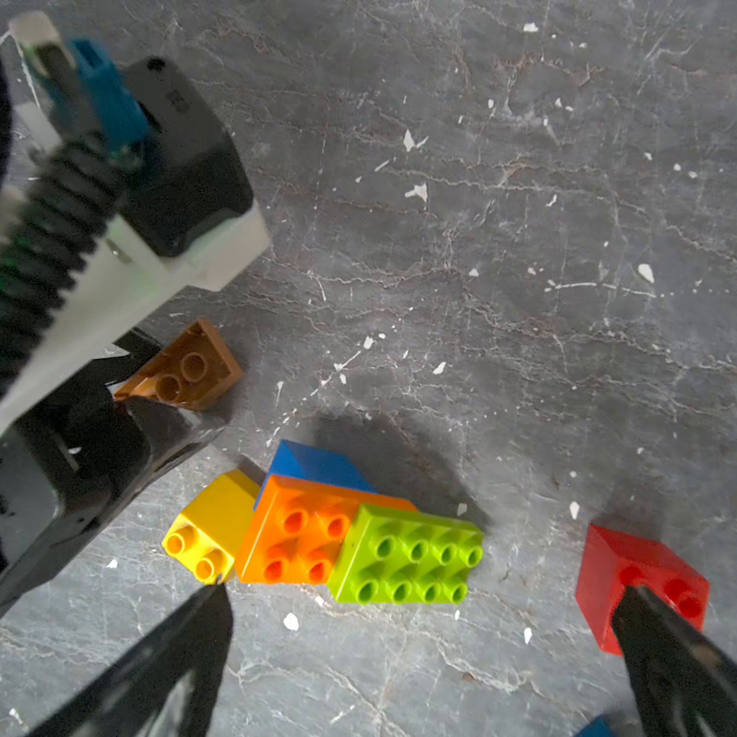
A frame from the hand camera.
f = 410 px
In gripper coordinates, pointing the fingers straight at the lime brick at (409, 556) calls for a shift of 0.01 meters to the left and 0.04 meters down.
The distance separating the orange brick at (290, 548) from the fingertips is 0.07 meters.
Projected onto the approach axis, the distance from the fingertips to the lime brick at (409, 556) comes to 0.05 meters.
